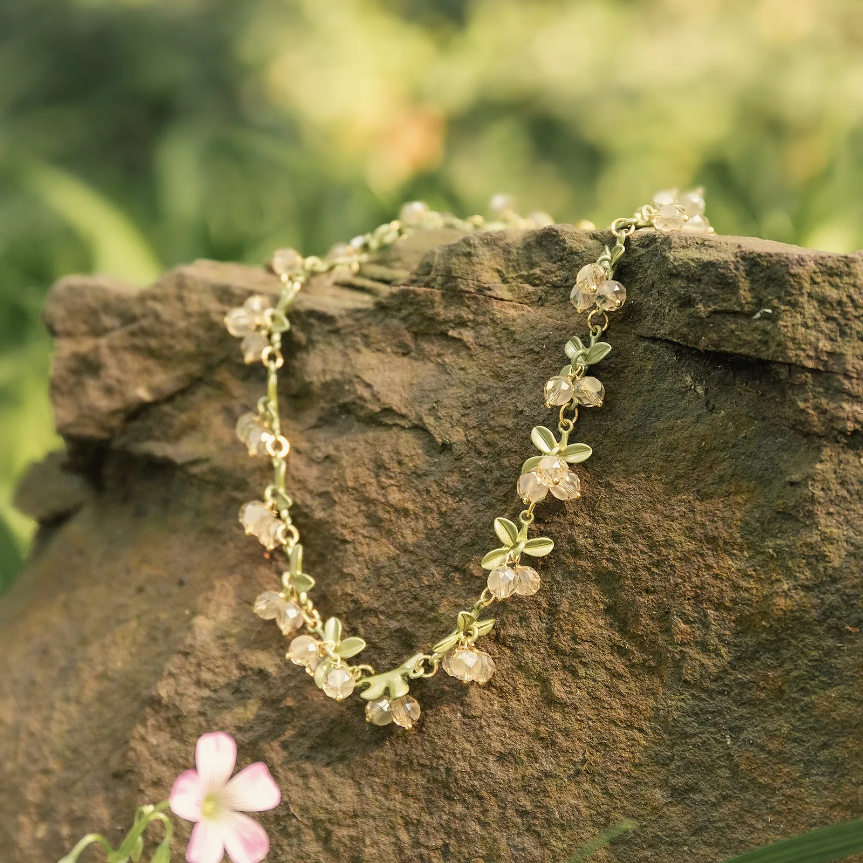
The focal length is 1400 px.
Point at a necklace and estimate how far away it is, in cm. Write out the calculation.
Location: (531, 479)
Endpoints: (315, 682), (552, 220)
Size in the image = √((552 - 315)² + (682 - 220)²) = 519 px
Actual size ≈ 13.7 cm
Depth = focal length × actual size / size in the image = 1400 × 13.7 / 519 = 37.0 cm
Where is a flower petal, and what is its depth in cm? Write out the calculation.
Location: (215, 759)
Endpoints: (211, 789), (218, 731)
Size in the image = √((218 - 211)² + (789 - 731)²) = 58 px
Actual size ≈ 1.4 cm
Depth = focal length × actual size / size in the image = 1400 × 1.4 / 58 = 33.8 cm
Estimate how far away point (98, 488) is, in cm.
45.7
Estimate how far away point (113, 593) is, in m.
0.421
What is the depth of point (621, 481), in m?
0.358
